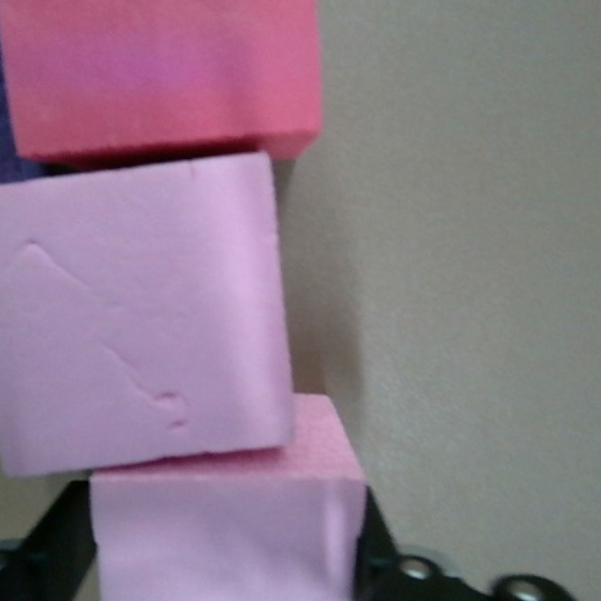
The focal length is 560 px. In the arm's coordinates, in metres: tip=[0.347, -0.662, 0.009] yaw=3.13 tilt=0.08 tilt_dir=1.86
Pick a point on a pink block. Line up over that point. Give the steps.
Pink block: pixel (222, 553)
Going straight down, the gripper lands at: (219, 525)
Error right in the picture ≈ 0.003 m
Error up in the picture ≈ 0.014 m (measured parallel to the ground, though from here the point appears below the landing spot)
Picture right, in the arm's axes = (cos(yaw), sin(yaw)) = (cos(3.13), sin(3.13)) = (-1.000, 0.012)
Picture up, in the arm's axes = (-sin(yaw), cos(yaw)) = (-0.012, -1.000)
Move = error right × picture right + error up × picture up = 0.003 × (-1.000, 0.012) + 0.014 × (-0.012, -1.000) = (-0.003, -0.014) m
Target = tip + move = (0.347, -0.662) + (-0.003, -0.014) = (0.344, -0.676) m
Length of the move = √((-0.003)² + (-0.014)²) = 0.014 m
Lined up before moving (within 0.02 m)? 0.014 < 0.02, so yes
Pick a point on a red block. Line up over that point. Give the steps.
Red block: pixel (149, 52)
Going straight down, the gripper lands at: (219, 525)
Error right in the picture ≈ -0.007 m
Error up in the picture ≈ 0.120 m
Picture right, in the arm's axes = (cos(yaw), sin(yaw)) = (cos(3.13), sin(3.13)) = (-1.000, 0.012)
Picture up, in the arm's axes = (-sin(yaw), cos(yaw)) = (-0.012, -1.000)
Move = error right × picture right + error up × picture up = -0.007 × (-1.000, 0.012) + 0.120 × (-0.012, -1.000) = (0.006, -0.120) m
Target = tip + move = (0.347, -0.662) + (0.006, -0.120) = (0.353, -0.782) m
Length of the move = √(0.006² + (-0.120)²) = 0.120 m
Lined up before moving (within 0.02 m)? 0.120 ≥ 0.02, so no
